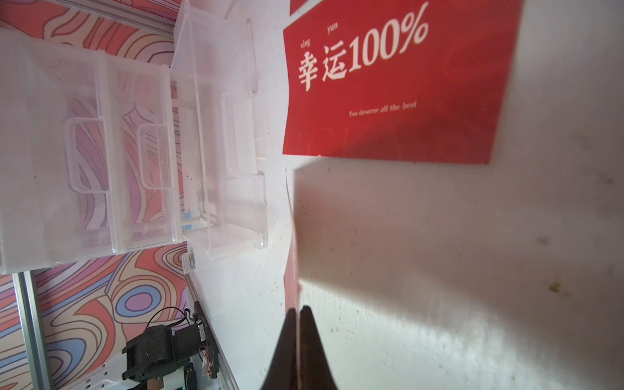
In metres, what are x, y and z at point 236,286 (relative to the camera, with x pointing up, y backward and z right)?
(-0.134, -0.342, -0.101)

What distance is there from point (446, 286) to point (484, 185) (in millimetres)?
45

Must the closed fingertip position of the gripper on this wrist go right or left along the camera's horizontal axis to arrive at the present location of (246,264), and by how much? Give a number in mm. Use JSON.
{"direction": "left", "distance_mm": 77}

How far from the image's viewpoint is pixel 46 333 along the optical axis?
60.5cm

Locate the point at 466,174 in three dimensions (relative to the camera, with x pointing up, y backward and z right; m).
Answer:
(0.008, -0.089, 0.067)

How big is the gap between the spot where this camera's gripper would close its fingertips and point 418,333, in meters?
0.064

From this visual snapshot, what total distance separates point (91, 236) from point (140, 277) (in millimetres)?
561

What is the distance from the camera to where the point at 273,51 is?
0.200m

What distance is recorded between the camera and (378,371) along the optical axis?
13.4cm

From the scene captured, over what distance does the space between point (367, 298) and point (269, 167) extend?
0.142 m

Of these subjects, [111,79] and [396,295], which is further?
[111,79]

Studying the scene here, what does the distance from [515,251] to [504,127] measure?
4.2 cm

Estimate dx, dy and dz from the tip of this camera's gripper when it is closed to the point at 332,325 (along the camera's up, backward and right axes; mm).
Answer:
(-43, -72, 23)

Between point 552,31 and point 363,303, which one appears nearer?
point 552,31

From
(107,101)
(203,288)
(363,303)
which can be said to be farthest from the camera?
(203,288)

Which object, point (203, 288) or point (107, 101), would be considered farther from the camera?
point (203, 288)

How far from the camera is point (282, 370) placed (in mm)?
63

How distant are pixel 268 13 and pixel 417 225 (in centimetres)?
21.4

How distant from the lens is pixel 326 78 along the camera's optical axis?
0.493 feet

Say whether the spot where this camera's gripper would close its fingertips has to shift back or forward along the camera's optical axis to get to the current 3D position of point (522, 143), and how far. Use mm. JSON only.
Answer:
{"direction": "back", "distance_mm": 20}

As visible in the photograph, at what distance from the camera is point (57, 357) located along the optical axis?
2.042 ft

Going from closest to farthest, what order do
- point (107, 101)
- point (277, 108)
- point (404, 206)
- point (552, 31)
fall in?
point (552, 31) < point (404, 206) < point (277, 108) < point (107, 101)

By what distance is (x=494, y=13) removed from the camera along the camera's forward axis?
78 mm

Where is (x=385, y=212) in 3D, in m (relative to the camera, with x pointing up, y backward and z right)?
(-0.009, -0.121, 0.047)

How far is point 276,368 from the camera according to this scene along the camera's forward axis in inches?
2.50

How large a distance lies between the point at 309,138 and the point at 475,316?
133mm

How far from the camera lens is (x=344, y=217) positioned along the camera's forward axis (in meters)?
0.146
